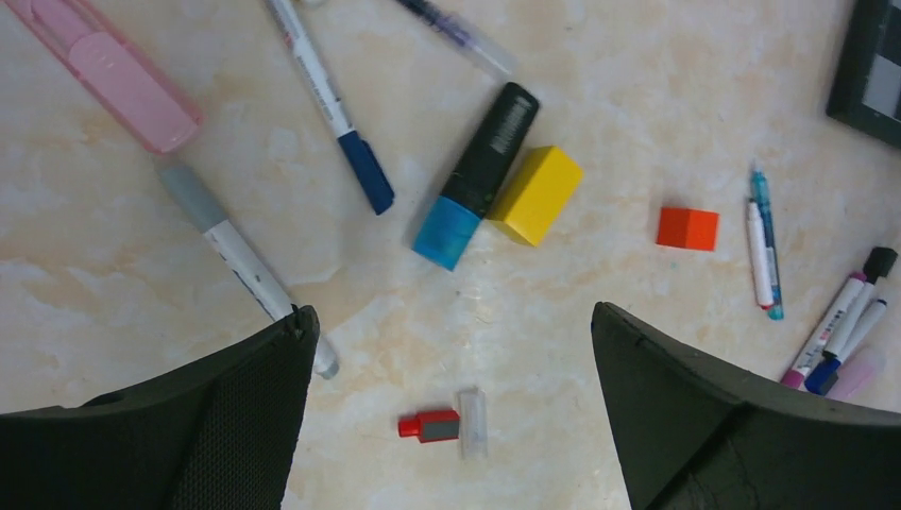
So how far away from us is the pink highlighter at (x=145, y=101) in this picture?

187 millimeters

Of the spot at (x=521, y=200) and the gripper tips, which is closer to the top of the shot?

The spot at (x=521, y=200)

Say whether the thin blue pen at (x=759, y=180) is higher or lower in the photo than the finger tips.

Higher

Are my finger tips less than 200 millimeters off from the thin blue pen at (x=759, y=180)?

No

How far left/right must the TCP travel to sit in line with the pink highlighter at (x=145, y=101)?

129 millimeters to the left

